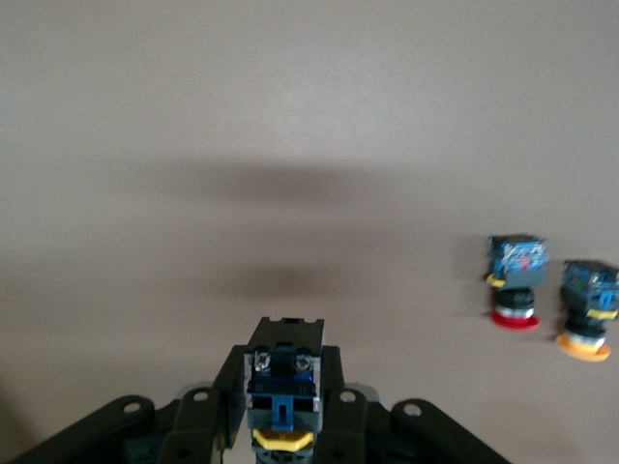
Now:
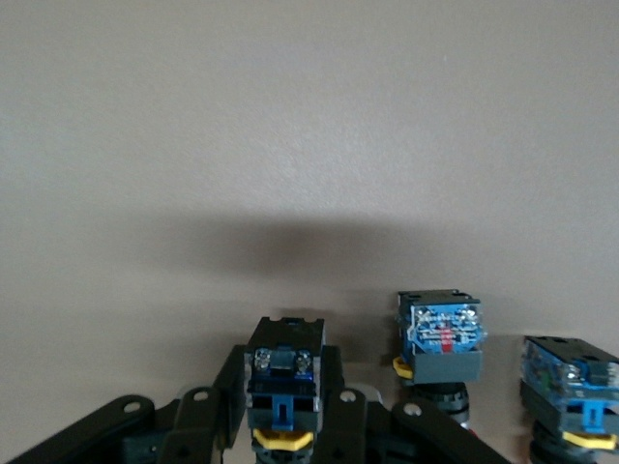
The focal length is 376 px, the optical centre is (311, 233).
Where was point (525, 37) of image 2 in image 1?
[580, 69]
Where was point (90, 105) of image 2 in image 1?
[293, 126]
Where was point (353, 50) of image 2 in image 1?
[467, 83]
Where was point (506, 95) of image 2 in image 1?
[564, 108]
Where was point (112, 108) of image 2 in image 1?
[308, 127]
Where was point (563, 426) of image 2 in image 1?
[587, 308]
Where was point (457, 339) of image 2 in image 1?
[531, 263]
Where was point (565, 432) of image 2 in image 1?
[588, 311]
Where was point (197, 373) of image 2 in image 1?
[362, 292]
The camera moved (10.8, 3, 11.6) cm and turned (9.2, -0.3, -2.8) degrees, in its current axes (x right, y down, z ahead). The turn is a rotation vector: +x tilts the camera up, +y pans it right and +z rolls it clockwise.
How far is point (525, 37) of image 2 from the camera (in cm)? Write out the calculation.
In image 1: (580, 69)
Lens distortion: small
Without the rotation = (580, 69) rotated by (-9.2, 0.3, 2.8) degrees = (575, 149)
Parallax in y = 149 - 37 = 112 px
Pixels from centre = 149 - 233 = -84 px
Depth = (focal length * move down - pixels from centre * move ahead) / parallax = (376 * 3 - (-84) * 11.6) / 112 = (1128 - (-974.4)) / 112 = 2102.4 / 112 = 18.8 cm
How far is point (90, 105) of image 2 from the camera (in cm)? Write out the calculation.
In image 1: (293, 126)
Lens distortion: small
Without the rotation = (293, 126) rotated by (-9.2, 0.3, 2.8) degrees = (299, 188)
Parallax in x = 299 - 90 = 209 px
Pixels from centre = 299 - 311 = -12 px
Depth = (focal length * move right - pixels from centre * move ahead) / parallax = (376 * 10.8 - (-12) * 11.6) / 209 = (4060.8 - (-139.2)) / 209 = 4200 / 209 = 20.1 cm
